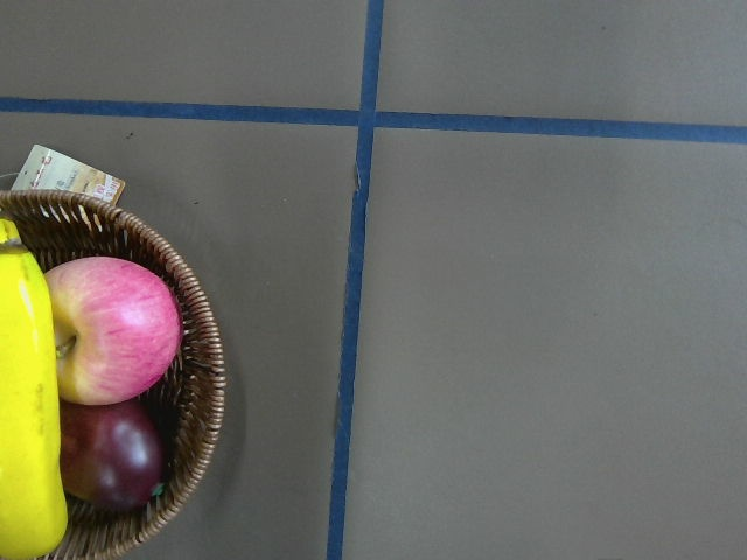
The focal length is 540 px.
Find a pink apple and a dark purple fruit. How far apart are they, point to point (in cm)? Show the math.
Pink apple: at (114, 312), depth ≈ 27.9 cm
Dark purple fruit: at (112, 448), depth ≈ 30.5 cm
Offset in the image plane ≈ 8.0 cm
Depth offset = 30.5 - 27.9 = 2.6 cm
Distance = sqrt(offset in the image plane^2 + depth offset^2) = sqrt(8.0^2 + 2.6^2) = 8.4 cm
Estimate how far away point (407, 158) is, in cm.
34.0
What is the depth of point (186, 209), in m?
0.358
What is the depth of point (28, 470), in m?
0.257
